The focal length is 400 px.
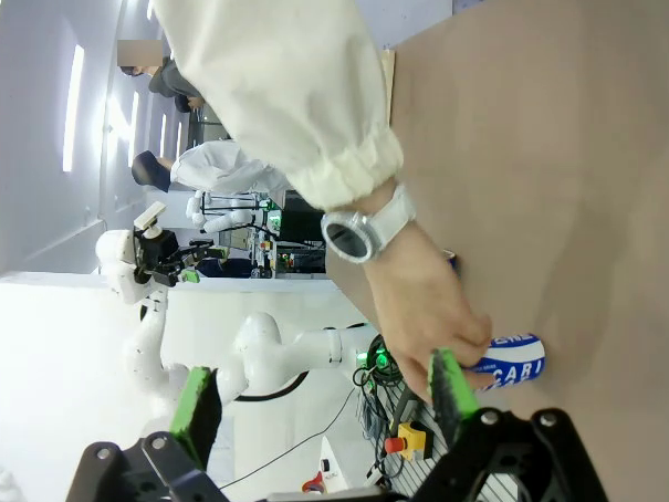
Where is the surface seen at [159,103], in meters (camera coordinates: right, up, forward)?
(-2.496, 2.125, 5.060)

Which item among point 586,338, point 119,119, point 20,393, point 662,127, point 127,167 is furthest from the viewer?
point 127,167

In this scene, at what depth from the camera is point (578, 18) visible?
1.017ft

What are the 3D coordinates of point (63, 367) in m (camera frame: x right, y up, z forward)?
(-1.479, -0.635, 1.756)

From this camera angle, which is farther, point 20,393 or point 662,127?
point 20,393

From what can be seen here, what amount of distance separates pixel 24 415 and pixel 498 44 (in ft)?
8.99

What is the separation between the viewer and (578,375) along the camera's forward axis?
330 mm

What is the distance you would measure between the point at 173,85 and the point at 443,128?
62.28 inches

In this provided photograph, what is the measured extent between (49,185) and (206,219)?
1298 mm

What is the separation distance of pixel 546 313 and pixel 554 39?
0.994 ft

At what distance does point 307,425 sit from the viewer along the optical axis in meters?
2.18

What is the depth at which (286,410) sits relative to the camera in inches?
83.98

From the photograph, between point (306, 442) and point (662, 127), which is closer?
point (662, 127)

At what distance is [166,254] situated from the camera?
788 mm

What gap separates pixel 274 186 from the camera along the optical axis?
205.5cm

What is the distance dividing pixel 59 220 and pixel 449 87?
10.395 ft

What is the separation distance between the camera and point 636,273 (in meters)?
0.27

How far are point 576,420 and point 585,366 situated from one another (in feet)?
0.19

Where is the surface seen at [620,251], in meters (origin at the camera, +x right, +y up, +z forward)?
(0.257, 0.000, 0.292)

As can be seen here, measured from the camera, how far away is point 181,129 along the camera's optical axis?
5.56 meters

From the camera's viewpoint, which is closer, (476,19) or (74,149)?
(476,19)

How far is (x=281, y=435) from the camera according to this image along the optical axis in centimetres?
215.3

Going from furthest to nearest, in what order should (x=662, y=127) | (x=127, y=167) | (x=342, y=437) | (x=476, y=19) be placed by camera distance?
(x=127, y=167)
(x=342, y=437)
(x=476, y=19)
(x=662, y=127)
